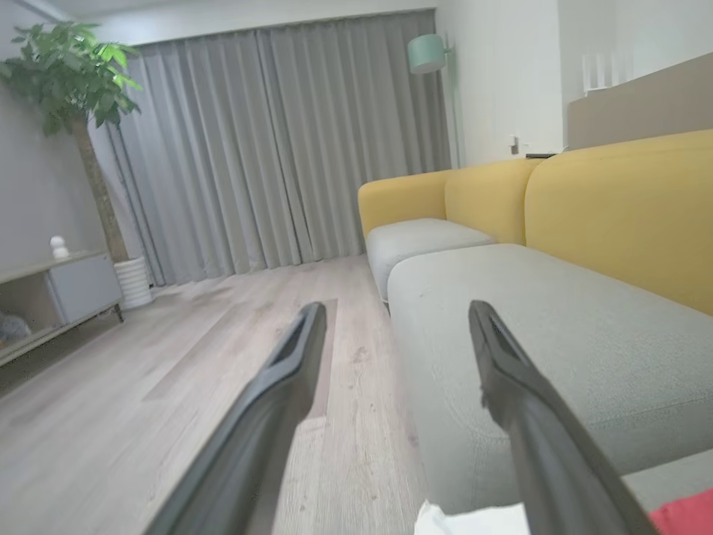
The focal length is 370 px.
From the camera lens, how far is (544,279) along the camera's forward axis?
88.6cm

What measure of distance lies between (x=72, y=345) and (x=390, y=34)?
3342mm

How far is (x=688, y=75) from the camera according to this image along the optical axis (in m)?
0.93

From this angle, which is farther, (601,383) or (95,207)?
(95,207)

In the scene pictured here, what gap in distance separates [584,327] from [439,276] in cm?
51.1

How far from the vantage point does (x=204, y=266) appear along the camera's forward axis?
361.8 centimetres

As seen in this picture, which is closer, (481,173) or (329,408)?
(329,408)

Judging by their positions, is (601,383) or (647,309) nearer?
(601,383)

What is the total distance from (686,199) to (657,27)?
1.09 m

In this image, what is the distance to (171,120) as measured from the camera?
3.37 meters

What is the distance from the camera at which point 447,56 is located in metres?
3.07

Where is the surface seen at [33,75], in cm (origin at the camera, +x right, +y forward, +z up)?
(-196.3, 236.4, 117.0)

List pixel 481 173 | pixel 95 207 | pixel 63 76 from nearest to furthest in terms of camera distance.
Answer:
pixel 481 173 < pixel 63 76 < pixel 95 207

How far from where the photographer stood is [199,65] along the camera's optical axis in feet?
10.77

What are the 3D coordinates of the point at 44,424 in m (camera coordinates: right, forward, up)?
(-1.136, 1.376, -0.573)

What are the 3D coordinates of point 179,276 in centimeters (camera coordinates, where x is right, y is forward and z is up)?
(-166.4, 362.7, -8.5)

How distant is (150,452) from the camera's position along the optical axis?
1.10 meters

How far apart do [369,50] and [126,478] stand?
344.3cm

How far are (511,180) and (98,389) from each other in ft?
6.45

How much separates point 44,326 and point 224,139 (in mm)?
2029

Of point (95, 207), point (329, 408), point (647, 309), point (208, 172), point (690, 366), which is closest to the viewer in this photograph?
point (690, 366)

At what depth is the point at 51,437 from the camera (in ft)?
4.22

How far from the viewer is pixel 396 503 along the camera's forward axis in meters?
0.75
